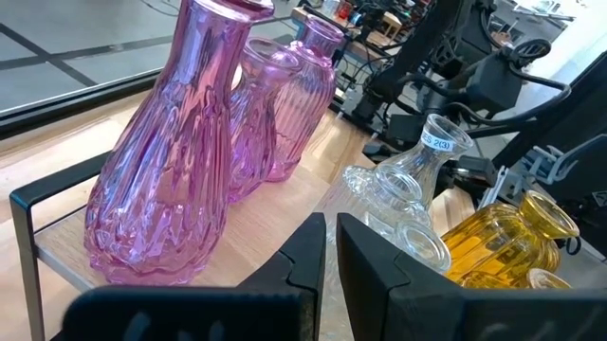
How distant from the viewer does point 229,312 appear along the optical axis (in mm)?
35

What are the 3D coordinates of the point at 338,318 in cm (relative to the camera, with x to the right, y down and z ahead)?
(1.7, 7.5, 15.8)

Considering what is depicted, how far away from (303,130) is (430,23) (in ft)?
1.798

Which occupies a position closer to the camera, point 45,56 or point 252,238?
point 252,238

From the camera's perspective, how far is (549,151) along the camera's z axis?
11.265 ft

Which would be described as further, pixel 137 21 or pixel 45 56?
pixel 137 21

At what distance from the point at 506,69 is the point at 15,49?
7.800 ft

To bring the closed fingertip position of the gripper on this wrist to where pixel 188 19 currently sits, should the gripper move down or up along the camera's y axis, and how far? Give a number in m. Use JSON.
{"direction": "up", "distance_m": 0.070}

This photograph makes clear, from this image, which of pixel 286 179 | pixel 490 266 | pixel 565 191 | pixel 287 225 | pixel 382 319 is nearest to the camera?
pixel 382 319

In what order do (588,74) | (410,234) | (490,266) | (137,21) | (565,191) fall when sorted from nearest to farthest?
1. (410,234)
2. (490,266)
3. (588,74)
4. (137,21)
5. (565,191)

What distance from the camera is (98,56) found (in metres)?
2.033

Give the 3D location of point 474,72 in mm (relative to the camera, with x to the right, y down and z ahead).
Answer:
(206, -123, 371)

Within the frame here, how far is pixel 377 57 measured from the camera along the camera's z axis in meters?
1.764

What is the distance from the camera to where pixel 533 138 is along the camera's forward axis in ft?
2.380

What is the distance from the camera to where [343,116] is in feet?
2.758

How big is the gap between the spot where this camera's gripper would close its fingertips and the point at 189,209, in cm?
7.1

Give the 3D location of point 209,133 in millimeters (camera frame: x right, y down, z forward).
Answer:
(-40, -17, 127)

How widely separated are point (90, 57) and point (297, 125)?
2344 millimetres

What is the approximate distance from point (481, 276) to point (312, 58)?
18.5 cm

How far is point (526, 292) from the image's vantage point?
0.036 m

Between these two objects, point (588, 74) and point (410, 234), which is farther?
point (588, 74)

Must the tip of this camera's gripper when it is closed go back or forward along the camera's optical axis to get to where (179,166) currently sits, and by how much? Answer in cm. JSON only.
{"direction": "forward", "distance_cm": 1.8}

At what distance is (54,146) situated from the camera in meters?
0.367

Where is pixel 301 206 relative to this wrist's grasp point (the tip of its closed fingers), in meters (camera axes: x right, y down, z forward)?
(-0.014, 0.009, 0.152)

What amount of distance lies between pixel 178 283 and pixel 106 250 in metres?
0.039

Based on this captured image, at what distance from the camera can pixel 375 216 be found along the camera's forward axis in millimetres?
165

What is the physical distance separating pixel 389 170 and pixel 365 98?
67.4cm
